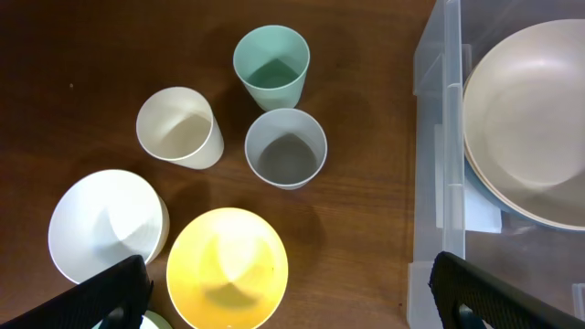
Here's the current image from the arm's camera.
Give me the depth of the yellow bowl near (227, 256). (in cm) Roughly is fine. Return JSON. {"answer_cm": 33}
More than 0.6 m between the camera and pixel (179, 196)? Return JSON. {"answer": false}
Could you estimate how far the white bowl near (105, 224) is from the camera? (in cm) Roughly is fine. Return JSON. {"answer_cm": 35}
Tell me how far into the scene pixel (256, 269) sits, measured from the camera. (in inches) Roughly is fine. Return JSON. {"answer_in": 13}
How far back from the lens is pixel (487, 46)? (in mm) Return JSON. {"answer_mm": 372}
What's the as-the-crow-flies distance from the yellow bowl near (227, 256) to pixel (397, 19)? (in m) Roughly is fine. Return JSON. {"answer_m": 0.38}
